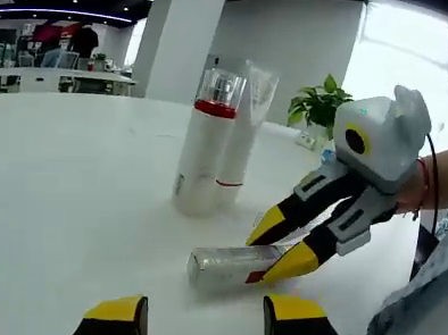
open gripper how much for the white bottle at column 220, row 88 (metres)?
0.044 m
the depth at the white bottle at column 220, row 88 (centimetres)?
23.2 cm
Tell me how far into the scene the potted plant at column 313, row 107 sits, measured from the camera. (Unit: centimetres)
99.1 cm
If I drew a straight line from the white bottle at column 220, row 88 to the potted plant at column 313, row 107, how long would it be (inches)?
37.4 in
